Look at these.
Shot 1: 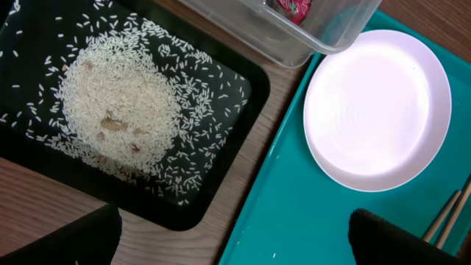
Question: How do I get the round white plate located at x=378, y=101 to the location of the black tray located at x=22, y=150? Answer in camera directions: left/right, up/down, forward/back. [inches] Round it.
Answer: Left by 15 in, down by 2 in and back by 2 in.

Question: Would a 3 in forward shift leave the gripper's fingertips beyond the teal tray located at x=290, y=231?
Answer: No.

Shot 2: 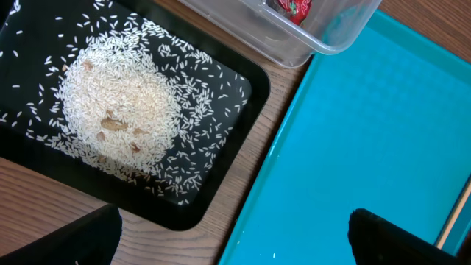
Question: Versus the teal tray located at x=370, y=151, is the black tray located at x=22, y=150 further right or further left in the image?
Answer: Left.

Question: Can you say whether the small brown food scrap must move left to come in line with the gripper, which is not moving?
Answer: No.

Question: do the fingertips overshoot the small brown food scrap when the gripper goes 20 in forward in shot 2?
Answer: Yes.

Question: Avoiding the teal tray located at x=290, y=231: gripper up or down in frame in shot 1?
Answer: Up.

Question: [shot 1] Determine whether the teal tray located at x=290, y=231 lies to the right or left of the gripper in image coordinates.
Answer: Right.

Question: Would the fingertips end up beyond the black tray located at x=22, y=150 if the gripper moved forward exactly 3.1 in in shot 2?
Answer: No.

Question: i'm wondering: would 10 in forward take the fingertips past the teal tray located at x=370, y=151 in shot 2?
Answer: Yes.

